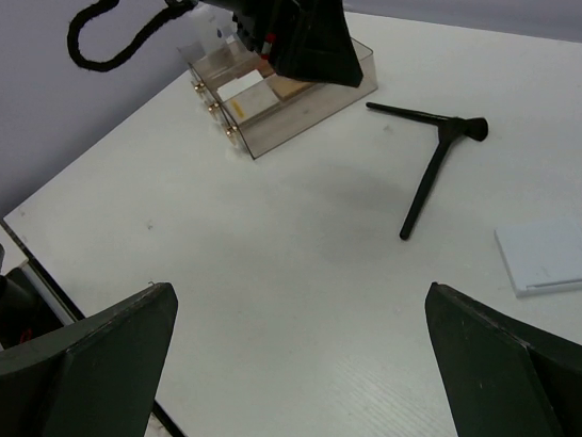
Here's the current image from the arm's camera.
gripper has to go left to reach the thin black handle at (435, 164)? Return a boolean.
false
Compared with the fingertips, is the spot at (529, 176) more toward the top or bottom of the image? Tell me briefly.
The spot at (529, 176) is closer to the top edge than the fingertips.
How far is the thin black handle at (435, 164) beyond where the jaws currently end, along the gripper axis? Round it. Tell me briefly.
Roughly 31 cm ahead of the tips.
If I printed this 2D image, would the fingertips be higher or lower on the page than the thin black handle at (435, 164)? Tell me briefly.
The fingertips are lower in the 2D image.
